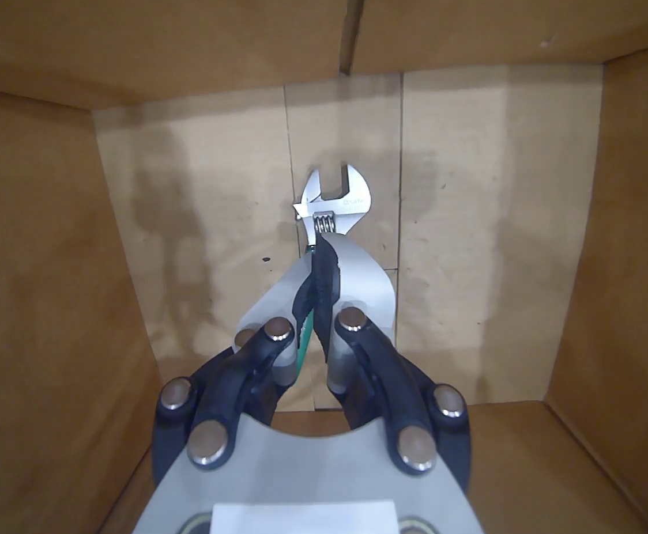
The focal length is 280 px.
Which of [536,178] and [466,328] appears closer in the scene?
[536,178]

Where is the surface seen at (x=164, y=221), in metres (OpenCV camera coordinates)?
(-0.103, -0.029, 0.172)

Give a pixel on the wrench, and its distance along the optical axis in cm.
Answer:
(355,205), 15.8 cm

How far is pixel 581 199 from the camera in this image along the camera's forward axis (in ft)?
0.514

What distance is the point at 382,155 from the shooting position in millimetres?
155

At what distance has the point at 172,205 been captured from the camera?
0.554 ft

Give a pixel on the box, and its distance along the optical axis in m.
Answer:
[46,250], 0.129 m

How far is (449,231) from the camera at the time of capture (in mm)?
169

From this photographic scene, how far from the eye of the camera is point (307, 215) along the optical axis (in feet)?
0.528

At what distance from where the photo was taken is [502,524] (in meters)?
0.139

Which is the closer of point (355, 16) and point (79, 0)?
point (79, 0)

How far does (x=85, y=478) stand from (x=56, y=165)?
0.168 metres

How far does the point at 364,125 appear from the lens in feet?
0.494

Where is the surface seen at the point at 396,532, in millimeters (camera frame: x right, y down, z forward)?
(12, 46, 46)

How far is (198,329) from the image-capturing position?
19.6 cm

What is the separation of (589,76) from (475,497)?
245mm

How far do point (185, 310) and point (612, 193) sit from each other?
27.1 cm

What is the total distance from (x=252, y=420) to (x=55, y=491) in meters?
0.145

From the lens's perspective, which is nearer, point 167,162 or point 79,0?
point 79,0
